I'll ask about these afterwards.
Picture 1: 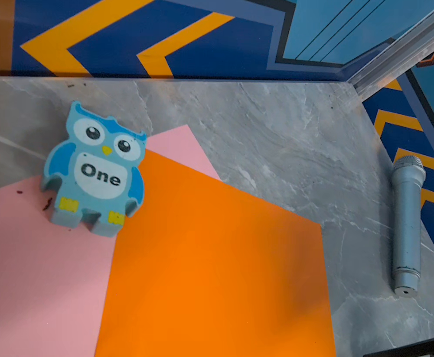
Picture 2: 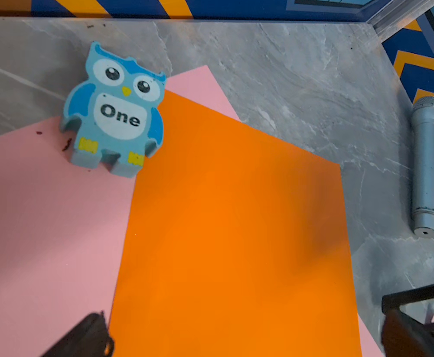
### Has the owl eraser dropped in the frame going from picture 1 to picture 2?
no

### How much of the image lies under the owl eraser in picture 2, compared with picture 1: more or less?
more

